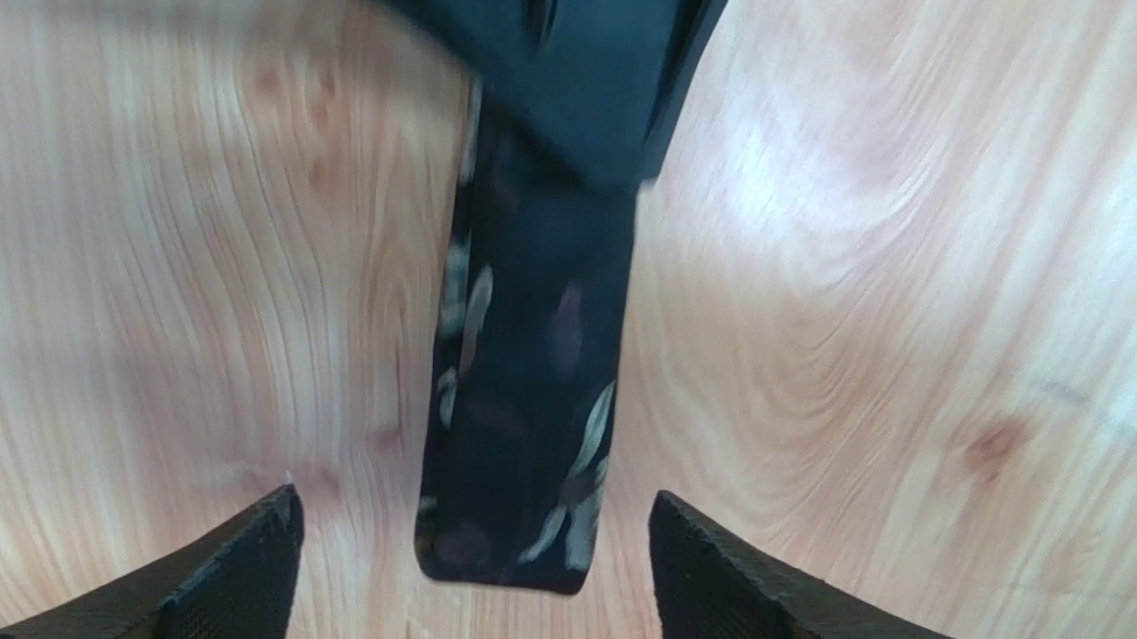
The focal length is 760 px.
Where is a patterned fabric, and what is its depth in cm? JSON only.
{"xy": [544, 231], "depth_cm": 12.9}
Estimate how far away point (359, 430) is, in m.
0.177
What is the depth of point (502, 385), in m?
0.138
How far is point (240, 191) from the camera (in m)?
0.151
